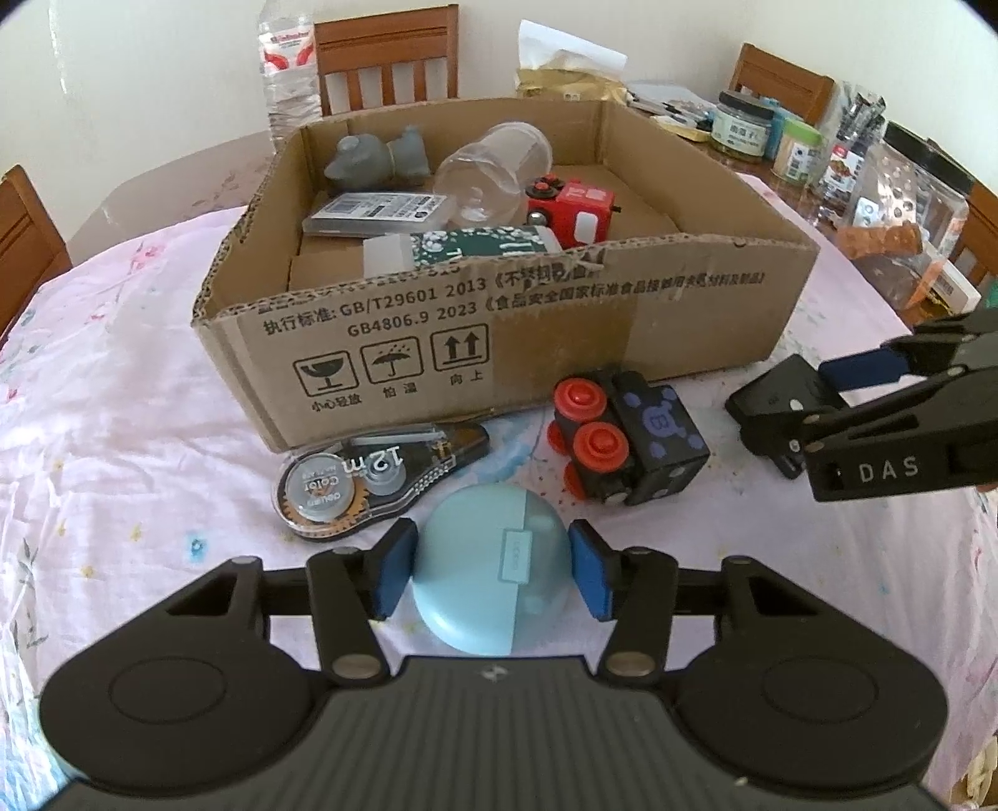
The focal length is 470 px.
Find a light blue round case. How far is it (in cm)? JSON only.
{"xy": [493, 600], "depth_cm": 12.7}
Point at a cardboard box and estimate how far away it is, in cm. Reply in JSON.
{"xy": [500, 323], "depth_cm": 15.5}
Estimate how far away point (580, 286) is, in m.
0.150
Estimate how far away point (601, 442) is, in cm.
15.7
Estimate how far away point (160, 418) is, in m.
0.192
